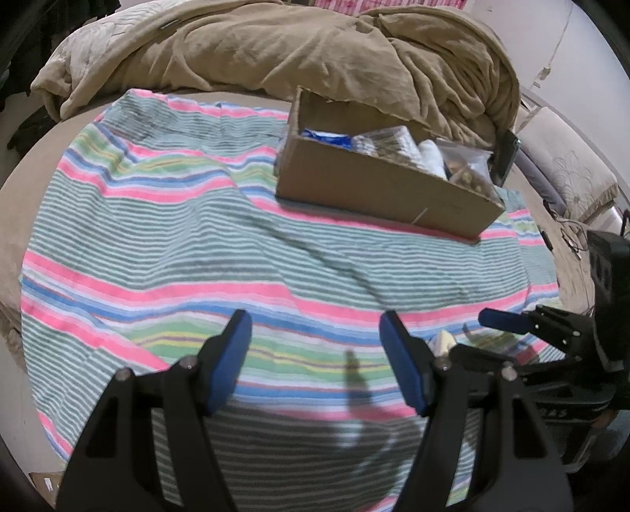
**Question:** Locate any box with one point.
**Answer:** (x=378, y=189)

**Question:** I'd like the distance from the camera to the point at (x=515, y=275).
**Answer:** ~24.3 cm.

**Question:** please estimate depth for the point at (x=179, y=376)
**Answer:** ~6.3 cm.

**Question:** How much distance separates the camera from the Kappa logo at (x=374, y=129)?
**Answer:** Not in the image.

